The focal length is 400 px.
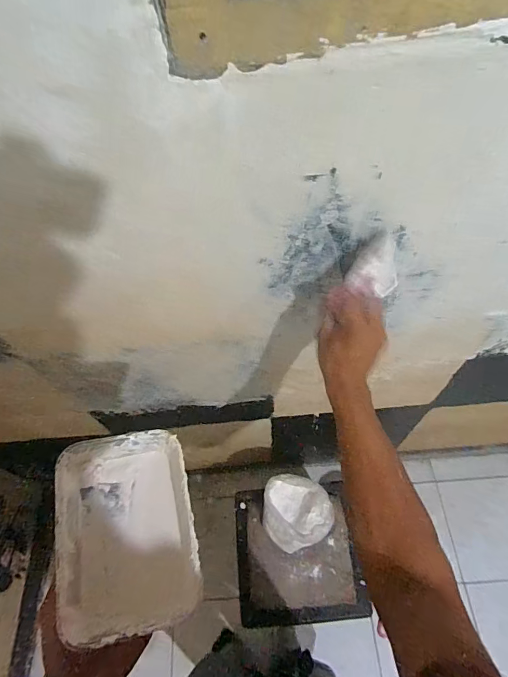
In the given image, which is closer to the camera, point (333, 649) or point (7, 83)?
point (7, 83)

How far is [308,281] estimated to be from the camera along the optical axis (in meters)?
0.545

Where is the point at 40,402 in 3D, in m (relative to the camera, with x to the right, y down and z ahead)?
(-0.489, 0.146, 0.926)

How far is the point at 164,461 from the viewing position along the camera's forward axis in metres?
0.437

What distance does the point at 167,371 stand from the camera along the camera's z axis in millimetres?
747

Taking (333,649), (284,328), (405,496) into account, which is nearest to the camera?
(405,496)

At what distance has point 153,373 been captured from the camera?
0.743 meters

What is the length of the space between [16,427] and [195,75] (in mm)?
874

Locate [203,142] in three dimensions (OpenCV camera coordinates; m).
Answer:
(-0.045, -0.175, 0.363)

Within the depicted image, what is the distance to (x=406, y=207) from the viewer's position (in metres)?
0.450

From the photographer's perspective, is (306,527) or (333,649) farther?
(333,649)

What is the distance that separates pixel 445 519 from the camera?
4.153ft

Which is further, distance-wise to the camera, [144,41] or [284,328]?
[284,328]

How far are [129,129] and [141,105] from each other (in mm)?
24

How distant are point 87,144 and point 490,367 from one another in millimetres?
1158

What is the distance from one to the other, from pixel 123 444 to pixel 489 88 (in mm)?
462

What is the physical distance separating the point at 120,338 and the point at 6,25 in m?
0.444

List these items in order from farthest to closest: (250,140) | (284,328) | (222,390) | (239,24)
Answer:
(222,390) → (284,328) → (250,140) → (239,24)

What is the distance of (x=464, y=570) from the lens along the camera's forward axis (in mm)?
1211

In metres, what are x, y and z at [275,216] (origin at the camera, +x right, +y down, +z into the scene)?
(0.024, -0.133, 0.442)

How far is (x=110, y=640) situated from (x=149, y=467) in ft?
0.493

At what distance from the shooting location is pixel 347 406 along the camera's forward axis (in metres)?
0.476

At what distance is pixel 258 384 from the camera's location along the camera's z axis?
797 mm
